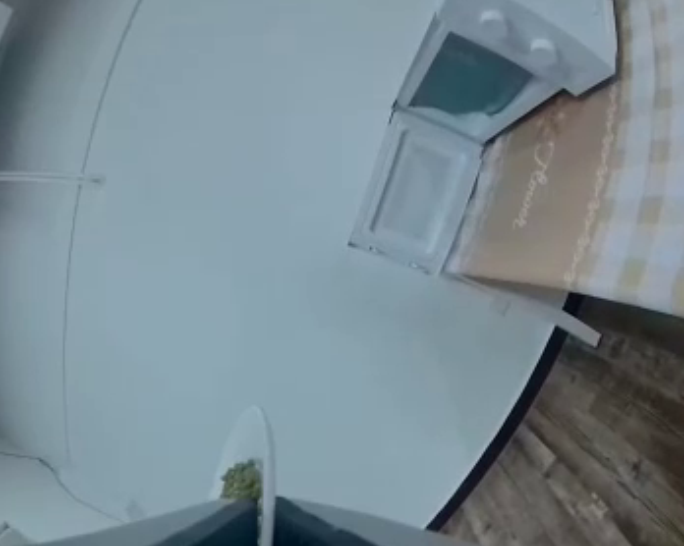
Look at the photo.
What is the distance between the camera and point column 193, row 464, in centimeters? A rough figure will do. 105 cm
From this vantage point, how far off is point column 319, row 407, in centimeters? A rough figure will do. 108 cm
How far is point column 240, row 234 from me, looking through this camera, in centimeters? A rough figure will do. 103 cm
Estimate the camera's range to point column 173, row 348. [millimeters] 1021 mm
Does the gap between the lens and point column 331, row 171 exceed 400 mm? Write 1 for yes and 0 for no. 1
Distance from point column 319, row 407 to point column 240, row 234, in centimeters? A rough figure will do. 72 cm
